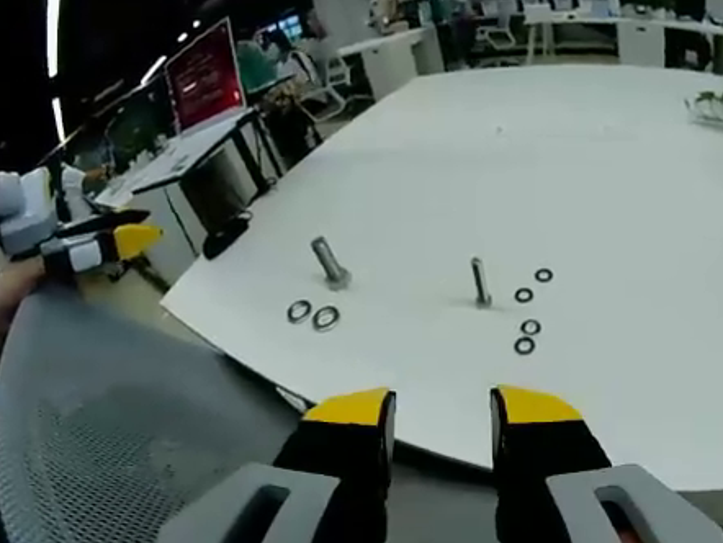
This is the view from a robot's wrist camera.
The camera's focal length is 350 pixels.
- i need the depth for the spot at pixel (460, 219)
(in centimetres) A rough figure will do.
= 45
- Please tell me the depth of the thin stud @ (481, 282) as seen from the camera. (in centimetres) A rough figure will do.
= 32
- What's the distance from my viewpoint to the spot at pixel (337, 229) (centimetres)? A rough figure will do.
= 55
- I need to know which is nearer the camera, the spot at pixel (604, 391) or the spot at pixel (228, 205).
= spot at pixel (604, 391)
